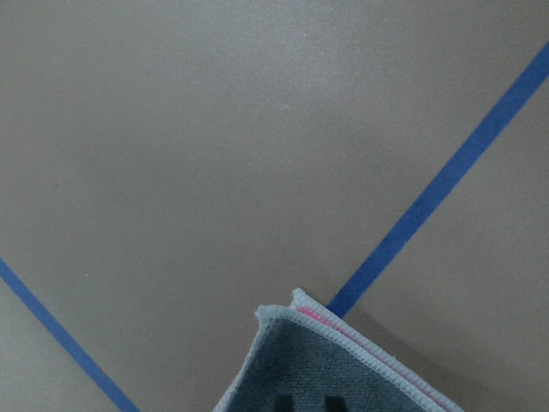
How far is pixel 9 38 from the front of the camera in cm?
27.8

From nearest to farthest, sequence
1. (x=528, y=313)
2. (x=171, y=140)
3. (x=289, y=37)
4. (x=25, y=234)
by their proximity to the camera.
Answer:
1. (x=528, y=313)
2. (x=289, y=37)
3. (x=171, y=140)
4. (x=25, y=234)

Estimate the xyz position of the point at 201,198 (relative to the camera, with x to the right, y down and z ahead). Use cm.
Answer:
(-4.3, -0.3, 23.4)

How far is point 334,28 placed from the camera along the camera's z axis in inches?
8.36

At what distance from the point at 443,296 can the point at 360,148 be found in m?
0.085

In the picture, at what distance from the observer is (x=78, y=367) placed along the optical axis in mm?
257

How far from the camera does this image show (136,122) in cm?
24.7

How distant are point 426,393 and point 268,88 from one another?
178 millimetres

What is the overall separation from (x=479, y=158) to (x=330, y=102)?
7.9 cm

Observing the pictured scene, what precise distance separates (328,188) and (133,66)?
0.477 ft

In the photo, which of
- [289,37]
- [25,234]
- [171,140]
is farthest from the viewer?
[25,234]

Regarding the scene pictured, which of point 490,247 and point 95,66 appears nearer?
point 490,247

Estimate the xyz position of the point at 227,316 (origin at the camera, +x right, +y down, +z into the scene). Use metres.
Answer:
(-0.027, 0.064, 0.228)

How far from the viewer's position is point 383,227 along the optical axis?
203mm

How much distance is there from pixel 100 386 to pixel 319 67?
23.7 cm

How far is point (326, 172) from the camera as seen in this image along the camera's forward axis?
213mm

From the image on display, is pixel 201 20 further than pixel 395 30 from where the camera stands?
Yes

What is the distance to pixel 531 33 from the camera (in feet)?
0.609

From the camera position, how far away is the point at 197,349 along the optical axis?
0.764 ft

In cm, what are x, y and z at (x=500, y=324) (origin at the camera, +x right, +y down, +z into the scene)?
(10.7, 5.7, 18.8)

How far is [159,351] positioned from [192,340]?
0.080 feet

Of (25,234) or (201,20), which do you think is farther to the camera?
(25,234)

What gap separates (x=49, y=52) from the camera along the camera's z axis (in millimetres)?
268
